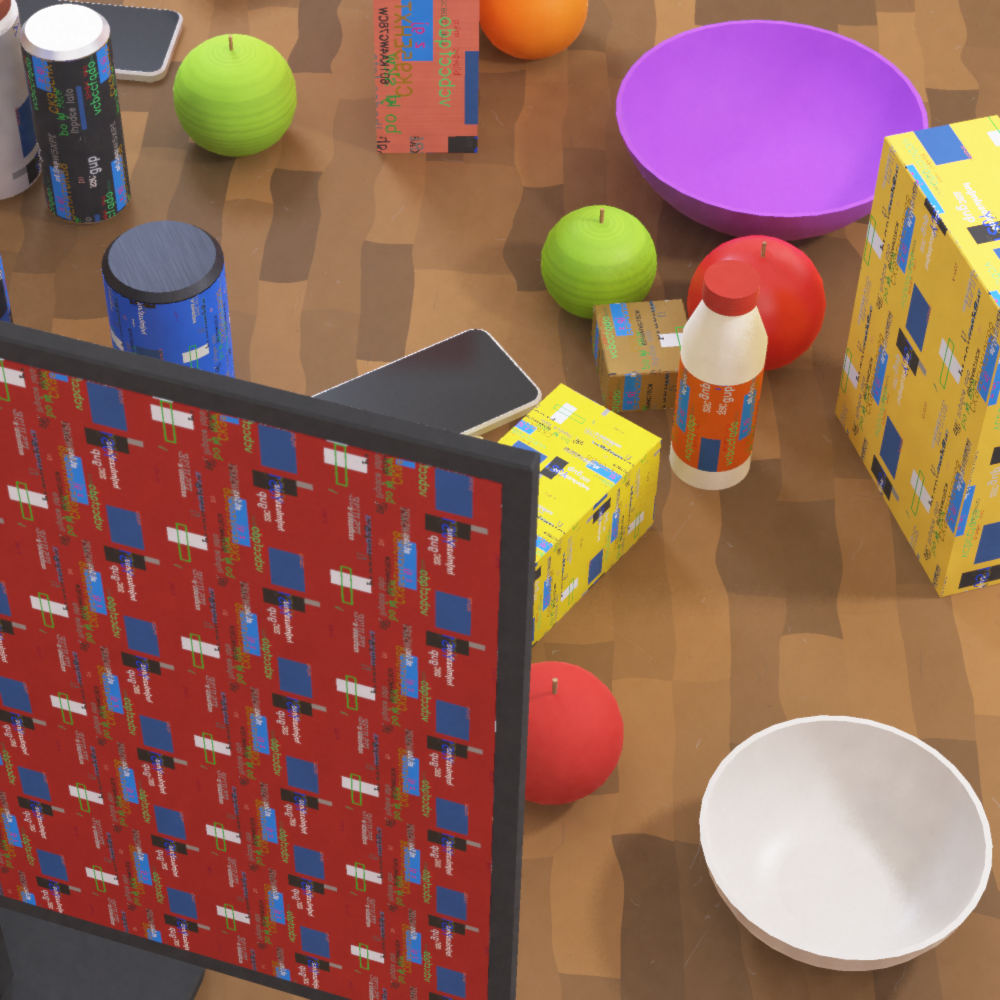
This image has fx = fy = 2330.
In this image, the depth of the bowl at pixel (844, 842) is roughly 1.16 m.
In camera coordinates, the box at pixel (638, 353) has a depth of 1.35 m.
The surface at (308, 687) and the can at pixel (76, 113) differ in depth, and the closer of them is the surface at (308, 687).
The depth of the surface at (466, 145) is 1.51 m.
The z-distance from the camera to the surface at (874, 848) is 1.15 m.
When the surface at (846, 389) and the surface at (894, 741) are compared by camera distance, the farther is the surface at (846, 389).
The surface at (466, 145) and the bowl at pixel (844, 842) are 0.57 m apart.
